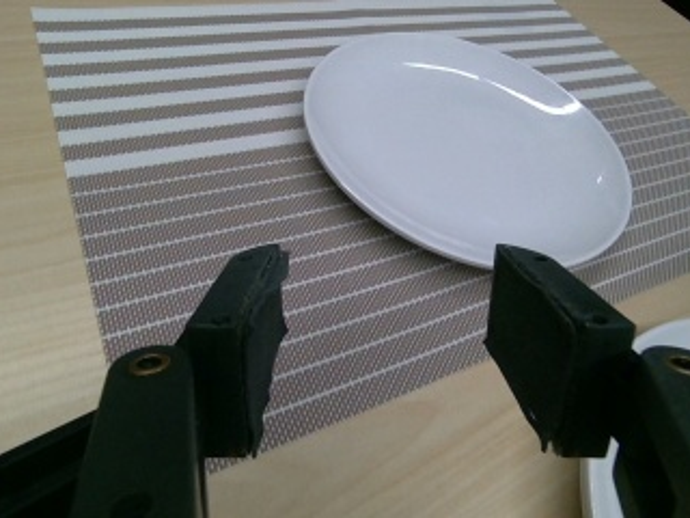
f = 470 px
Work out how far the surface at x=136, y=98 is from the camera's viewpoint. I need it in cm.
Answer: About 26.2 cm.
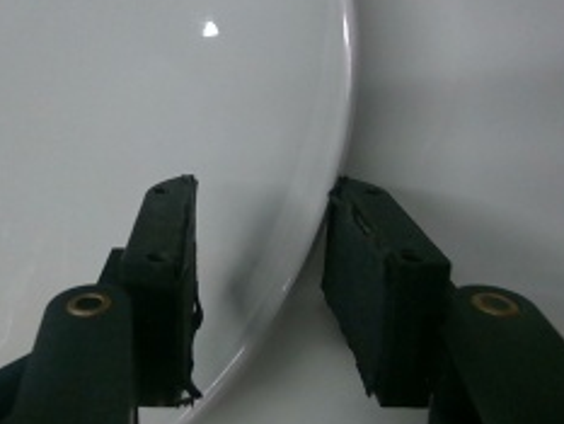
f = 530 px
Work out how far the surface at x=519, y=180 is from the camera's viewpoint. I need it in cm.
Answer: About 10.1 cm.
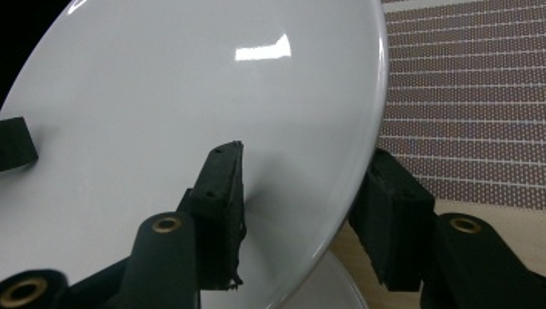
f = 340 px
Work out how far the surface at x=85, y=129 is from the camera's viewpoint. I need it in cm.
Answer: About 16.1 cm.
